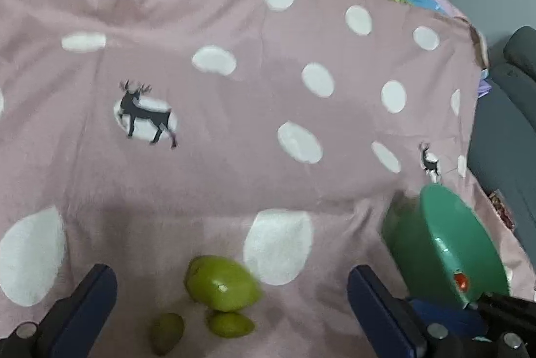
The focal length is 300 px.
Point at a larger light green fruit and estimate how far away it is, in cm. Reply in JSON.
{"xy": [219, 283], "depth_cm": 18.3}
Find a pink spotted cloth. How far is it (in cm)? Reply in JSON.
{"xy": [0, 176], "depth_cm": 17.9}
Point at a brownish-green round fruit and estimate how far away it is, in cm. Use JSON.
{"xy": [168, 327], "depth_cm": 16.5}
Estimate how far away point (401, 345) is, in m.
0.07
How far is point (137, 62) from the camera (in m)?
0.36
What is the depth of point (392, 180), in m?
0.43
